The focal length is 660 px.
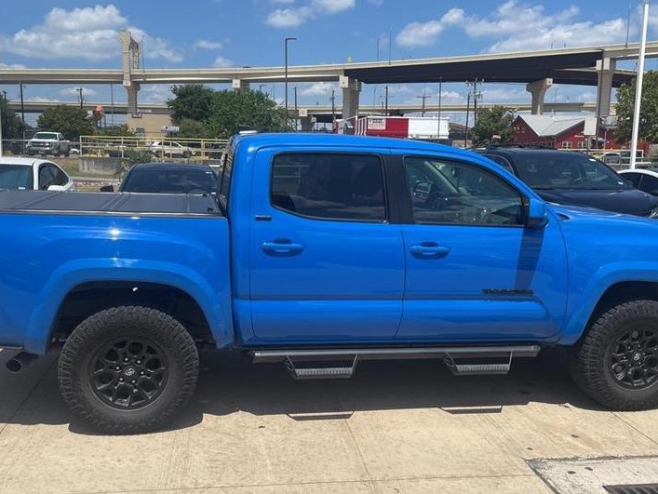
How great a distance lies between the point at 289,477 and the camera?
3.70 m

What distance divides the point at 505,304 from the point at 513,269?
244mm

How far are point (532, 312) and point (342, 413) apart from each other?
148 cm

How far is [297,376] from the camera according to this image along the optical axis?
422cm

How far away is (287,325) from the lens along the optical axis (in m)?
4.19

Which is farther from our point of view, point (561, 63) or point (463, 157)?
point (561, 63)

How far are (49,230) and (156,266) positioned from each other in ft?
2.17

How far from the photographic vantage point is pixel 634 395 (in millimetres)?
4785

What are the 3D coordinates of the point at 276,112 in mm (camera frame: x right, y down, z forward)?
(-3966, -10241, 49719)

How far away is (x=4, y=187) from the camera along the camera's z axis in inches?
353

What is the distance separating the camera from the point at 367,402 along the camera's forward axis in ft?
15.8

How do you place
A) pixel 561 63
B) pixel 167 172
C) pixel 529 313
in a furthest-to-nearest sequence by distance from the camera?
1. pixel 561 63
2. pixel 167 172
3. pixel 529 313

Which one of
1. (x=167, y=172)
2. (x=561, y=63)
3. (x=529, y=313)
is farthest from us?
(x=561, y=63)

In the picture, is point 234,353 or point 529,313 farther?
point 234,353

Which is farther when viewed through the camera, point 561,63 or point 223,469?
point 561,63

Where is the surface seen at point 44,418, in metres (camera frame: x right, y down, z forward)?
(-1.92, 1.16, 4.37)

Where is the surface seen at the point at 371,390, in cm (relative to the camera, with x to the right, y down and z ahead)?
(33, 110, 506)

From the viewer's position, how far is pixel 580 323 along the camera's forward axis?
4.60 meters

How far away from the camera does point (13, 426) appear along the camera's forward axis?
13.9 ft

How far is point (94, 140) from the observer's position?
183 feet

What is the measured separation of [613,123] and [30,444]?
50728 millimetres

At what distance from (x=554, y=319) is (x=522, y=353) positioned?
0.32 m

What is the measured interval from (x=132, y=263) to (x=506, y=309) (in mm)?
2458
